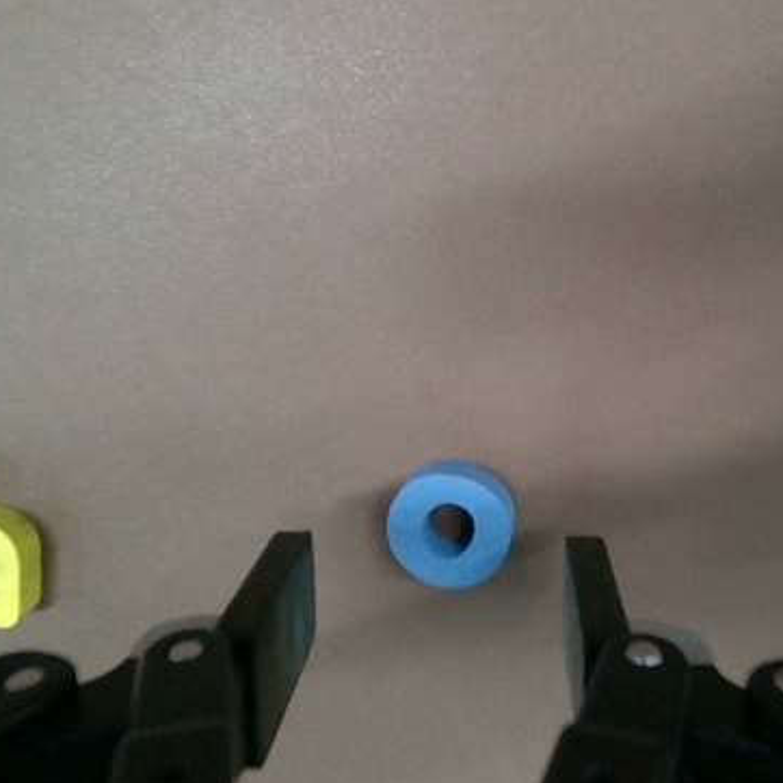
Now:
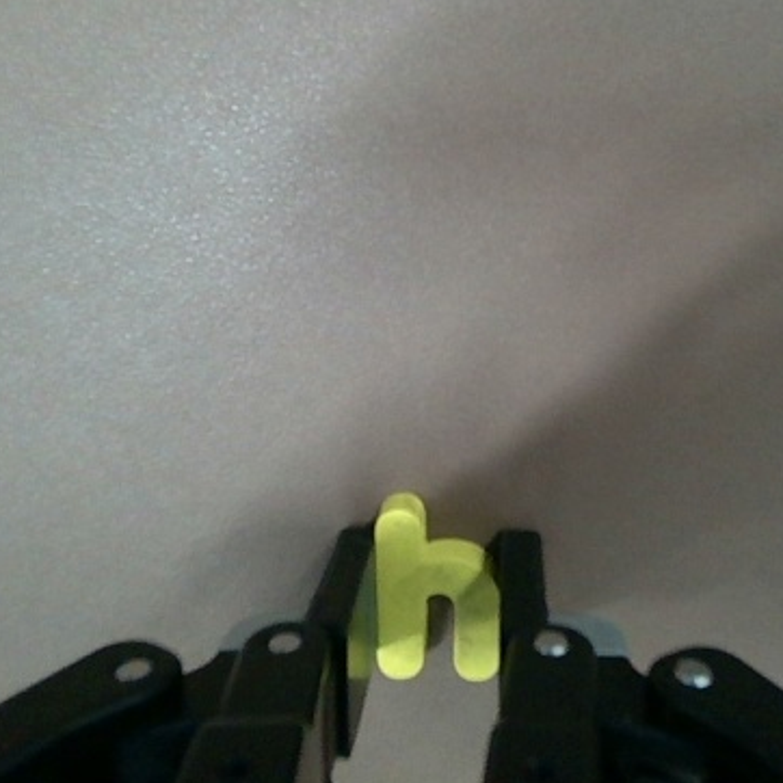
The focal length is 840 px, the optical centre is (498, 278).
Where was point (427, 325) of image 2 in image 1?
[10, 325]
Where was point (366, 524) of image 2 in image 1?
on the gripper
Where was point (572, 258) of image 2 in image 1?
[135, 314]
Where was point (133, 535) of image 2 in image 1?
out of view
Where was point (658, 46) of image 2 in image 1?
[246, 173]
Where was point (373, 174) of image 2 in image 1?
[1, 191]
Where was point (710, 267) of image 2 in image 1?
[240, 361]
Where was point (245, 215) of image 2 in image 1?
out of view
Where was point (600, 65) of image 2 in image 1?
[197, 171]
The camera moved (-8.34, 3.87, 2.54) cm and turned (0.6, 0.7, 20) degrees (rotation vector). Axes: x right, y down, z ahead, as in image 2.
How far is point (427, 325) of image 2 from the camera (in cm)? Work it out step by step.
Same point in image 1: (10, 325)
Lens distortion: small
Corrected for the turn = (10, 325) rotated by (-0.6, -0.7, -20) degrees = (43, 501)
Shift in x = 43 − 427 = -384 px
Pixels from centre = 43 − 498 = -455 px
Depth = (focal length × move right − pixels from centre × move ahead) ÷ shift = (840 × (-8.34) − (-455) × 2.54) ÷ (-384) = (-7005.6 − (-1155.7)) ÷ (-384) = -5849.9 ÷ (-384) = 15.2 cm
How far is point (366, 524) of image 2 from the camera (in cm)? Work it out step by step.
Same point in image 1: it moves with the camera, so can't triangulate
Estimated depth ≈ 15.7 cm
